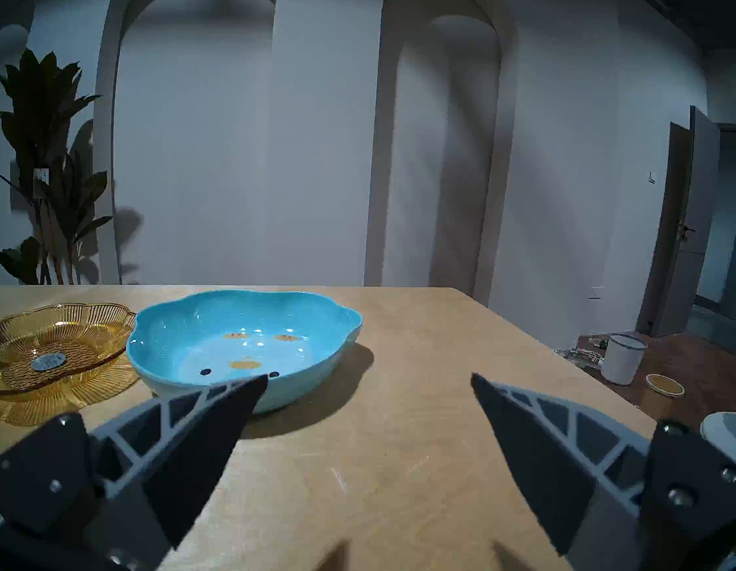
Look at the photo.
- Verify: the blue lobed dish at [243, 344] has smaller depth from the camera than pixel [110, 59].
(1) Yes (2) No
- 1
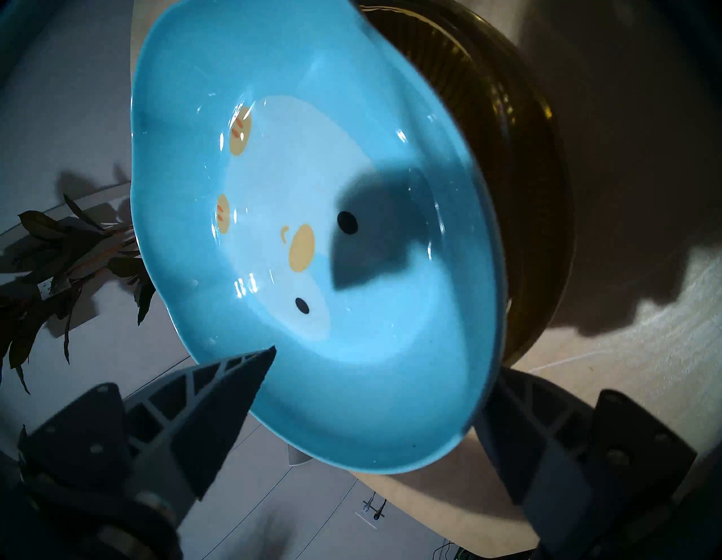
- Verify: the amber ribbed plate at [441, 51] has smaller depth from the camera than pixel [147, 344].
(1) No (2) Yes
- 2
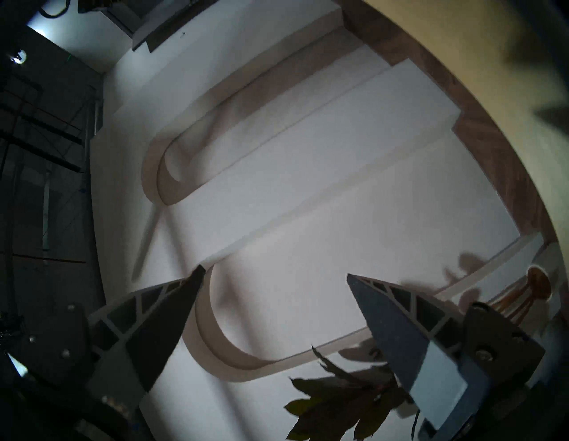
- Verify: pixel [201, 140] has smaller depth from the camera than the wall at [275, 272].
(1) Yes (2) No
- 2
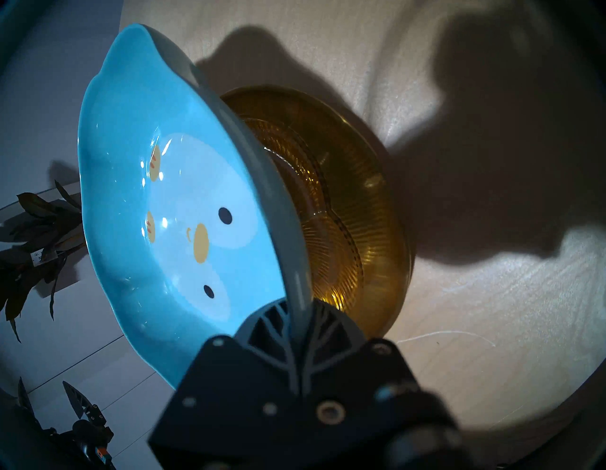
- Verify: pixel [440, 108] has smaller depth from the camera than pixel [424, 211].
(1) No (2) Yes
- 2
